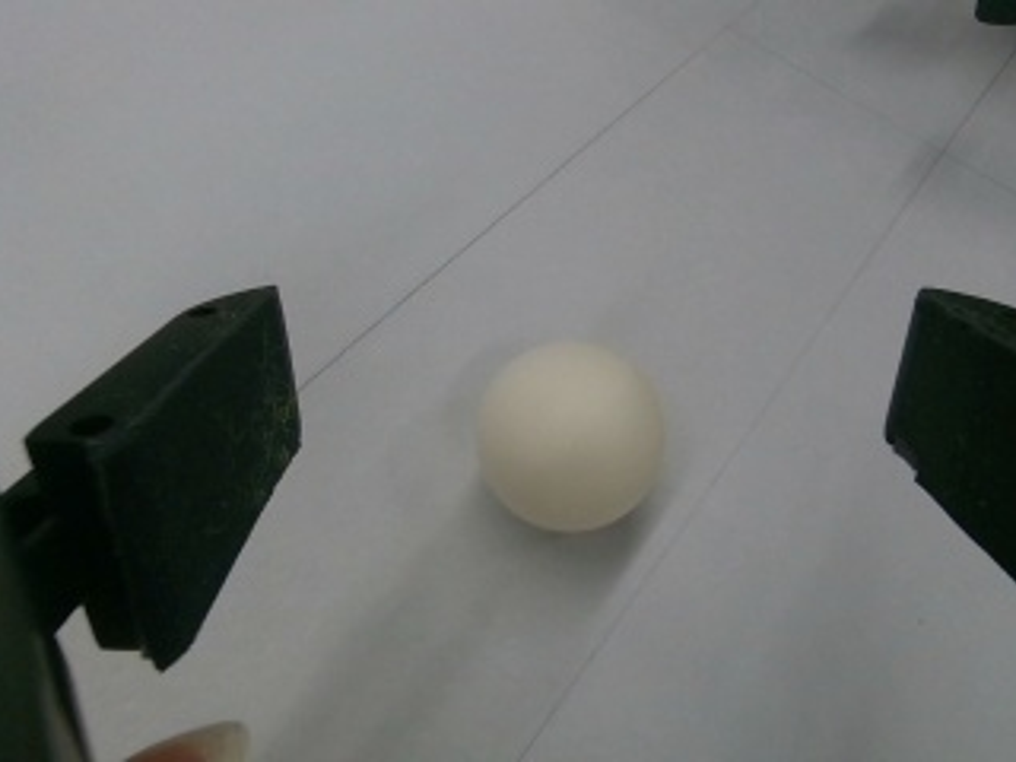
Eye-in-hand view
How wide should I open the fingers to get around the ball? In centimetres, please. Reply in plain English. The estimated width of the ball is 3.7 cm.
